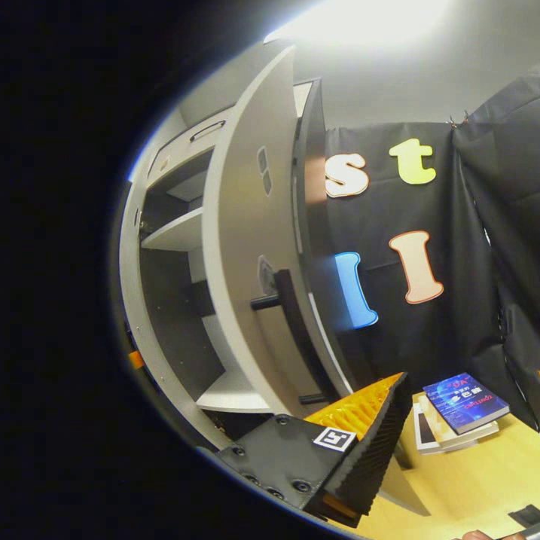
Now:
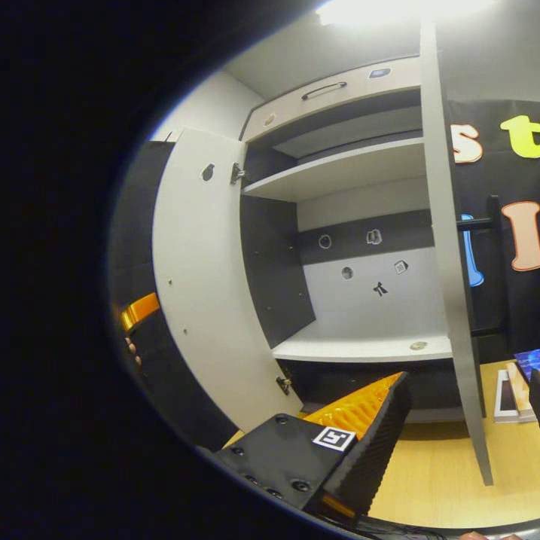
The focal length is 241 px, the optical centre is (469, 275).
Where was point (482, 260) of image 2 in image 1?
[373, 297]
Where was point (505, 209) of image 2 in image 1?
[393, 242]
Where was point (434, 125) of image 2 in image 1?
[211, 214]
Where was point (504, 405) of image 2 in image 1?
[424, 438]
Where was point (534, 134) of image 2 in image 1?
[423, 158]
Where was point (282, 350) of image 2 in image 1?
[205, 402]
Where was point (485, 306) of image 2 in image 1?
[385, 342]
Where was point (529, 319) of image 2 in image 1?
[434, 349]
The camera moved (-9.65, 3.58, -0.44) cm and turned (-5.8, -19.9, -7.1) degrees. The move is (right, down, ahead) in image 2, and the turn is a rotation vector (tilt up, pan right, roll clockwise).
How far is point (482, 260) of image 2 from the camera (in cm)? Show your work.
Match in image 1: (373, 297)
Lens distortion: too large to triangulate
Estimated depth ≈ 91.5 cm
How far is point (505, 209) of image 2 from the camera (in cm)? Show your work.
Match in image 1: (393, 242)
Lens distortion: too large to triangulate
Estimated depth ≈ 90.9 cm
